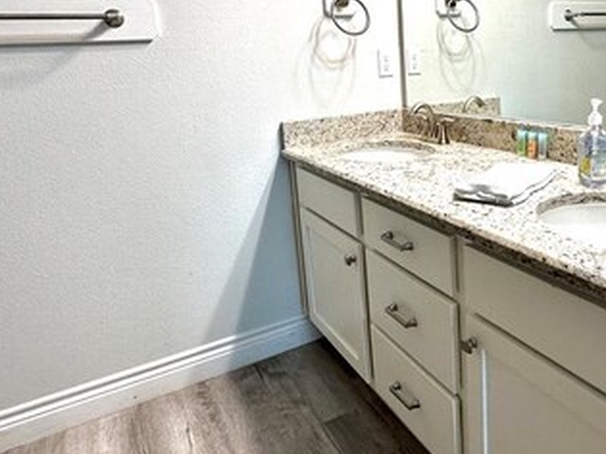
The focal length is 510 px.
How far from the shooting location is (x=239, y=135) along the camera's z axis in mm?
1688

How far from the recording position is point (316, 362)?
1.90 m

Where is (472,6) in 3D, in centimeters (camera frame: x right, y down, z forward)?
(57, -74, 155)

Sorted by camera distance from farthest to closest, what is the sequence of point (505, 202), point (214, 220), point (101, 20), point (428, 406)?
point (214, 220) > point (101, 20) > point (428, 406) > point (505, 202)

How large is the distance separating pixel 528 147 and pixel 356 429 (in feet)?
3.10

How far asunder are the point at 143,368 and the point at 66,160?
2.31 ft

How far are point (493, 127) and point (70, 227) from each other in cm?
129

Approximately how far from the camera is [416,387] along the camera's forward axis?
125cm

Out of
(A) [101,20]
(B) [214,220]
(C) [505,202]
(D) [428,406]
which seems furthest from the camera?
(B) [214,220]

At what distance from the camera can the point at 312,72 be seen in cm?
170

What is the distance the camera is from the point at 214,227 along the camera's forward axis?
69.2 inches

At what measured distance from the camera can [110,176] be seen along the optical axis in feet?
5.26

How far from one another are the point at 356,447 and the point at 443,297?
642 millimetres

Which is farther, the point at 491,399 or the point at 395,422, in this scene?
the point at 395,422

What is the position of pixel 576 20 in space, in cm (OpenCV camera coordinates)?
(75, -56, 122)

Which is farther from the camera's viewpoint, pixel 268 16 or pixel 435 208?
pixel 268 16

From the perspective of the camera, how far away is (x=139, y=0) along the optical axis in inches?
57.2

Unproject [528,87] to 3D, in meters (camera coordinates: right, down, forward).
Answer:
(0.69, -0.43, 1.42)

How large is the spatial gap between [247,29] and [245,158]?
1.36 ft

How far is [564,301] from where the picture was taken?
72cm

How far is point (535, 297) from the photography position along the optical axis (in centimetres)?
78

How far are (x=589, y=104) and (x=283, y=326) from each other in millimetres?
1289
